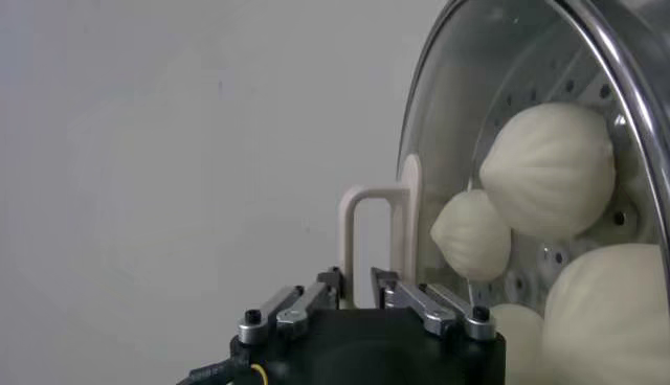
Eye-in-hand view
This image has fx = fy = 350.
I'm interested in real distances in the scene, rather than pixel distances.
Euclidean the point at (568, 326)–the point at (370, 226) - 0.431 m
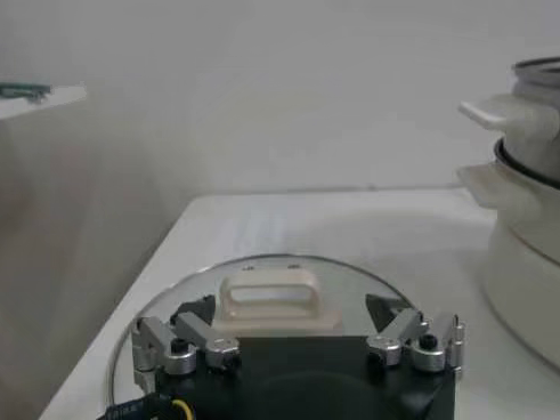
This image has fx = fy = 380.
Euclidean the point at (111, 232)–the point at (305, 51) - 0.496 m
